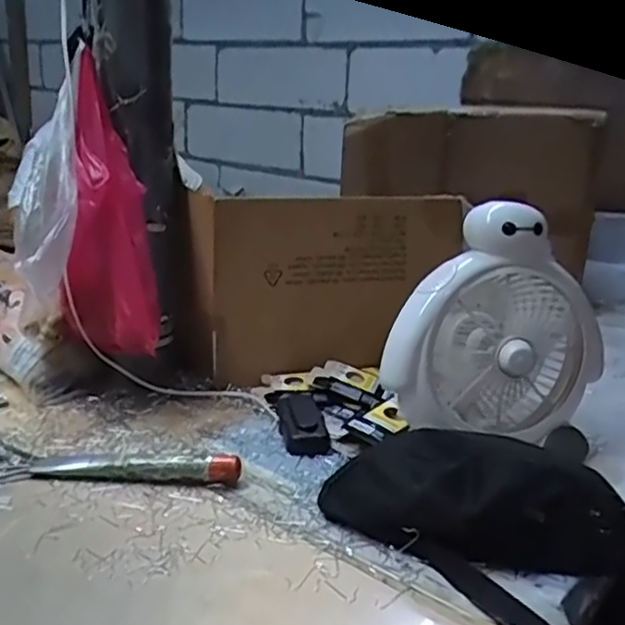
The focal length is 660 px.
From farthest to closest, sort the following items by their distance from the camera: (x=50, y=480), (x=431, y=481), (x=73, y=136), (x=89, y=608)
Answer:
(x=73, y=136)
(x=50, y=480)
(x=431, y=481)
(x=89, y=608)

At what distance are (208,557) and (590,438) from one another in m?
0.476

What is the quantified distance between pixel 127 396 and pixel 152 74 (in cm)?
39.8

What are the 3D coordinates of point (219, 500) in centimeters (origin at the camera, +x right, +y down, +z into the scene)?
(-9.1, 18.3, 64.7)

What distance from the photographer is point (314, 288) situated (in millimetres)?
900

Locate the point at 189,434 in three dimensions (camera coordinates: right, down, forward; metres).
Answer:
(-0.141, 0.140, 0.766)

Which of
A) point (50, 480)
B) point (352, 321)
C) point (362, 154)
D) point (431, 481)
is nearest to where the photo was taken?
point (431, 481)

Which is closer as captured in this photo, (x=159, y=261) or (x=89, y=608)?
(x=89, y=608)

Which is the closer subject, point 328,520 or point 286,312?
point 328,520

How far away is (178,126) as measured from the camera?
106.90 inches

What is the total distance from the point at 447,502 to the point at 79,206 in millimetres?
491

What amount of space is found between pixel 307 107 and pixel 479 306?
168.2 cm

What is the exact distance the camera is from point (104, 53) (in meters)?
0.753

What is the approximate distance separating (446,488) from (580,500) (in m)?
0.107

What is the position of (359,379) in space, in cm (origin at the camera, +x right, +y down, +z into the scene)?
(6.2, 8.9, 87.7)

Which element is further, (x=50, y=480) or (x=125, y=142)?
(x=125, y=142)

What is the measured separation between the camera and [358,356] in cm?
95.4

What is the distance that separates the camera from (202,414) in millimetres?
812

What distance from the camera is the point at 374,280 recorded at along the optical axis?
3.021 ft

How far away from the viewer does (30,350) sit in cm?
83.6

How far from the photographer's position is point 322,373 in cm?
88.1

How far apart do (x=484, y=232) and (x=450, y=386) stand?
189 mm

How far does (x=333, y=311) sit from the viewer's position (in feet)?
3.017
